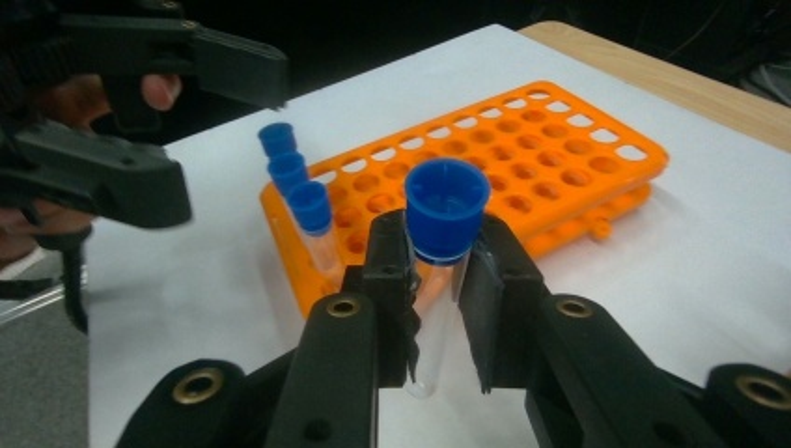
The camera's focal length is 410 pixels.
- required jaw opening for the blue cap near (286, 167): 15 mm.
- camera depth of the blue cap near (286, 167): 171 mm.
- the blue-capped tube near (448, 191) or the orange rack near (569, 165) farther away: The orange rack.
